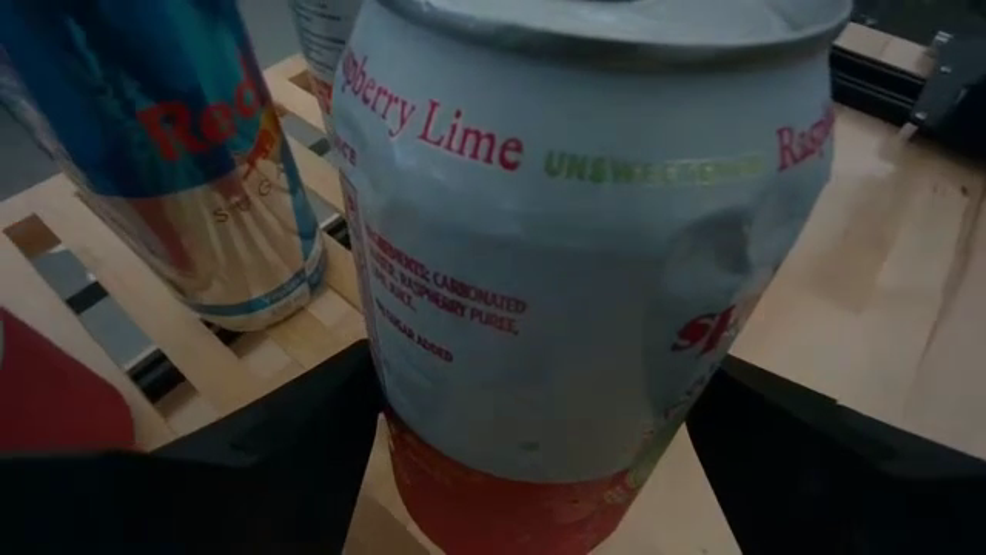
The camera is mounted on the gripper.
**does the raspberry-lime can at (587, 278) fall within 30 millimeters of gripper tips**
No.

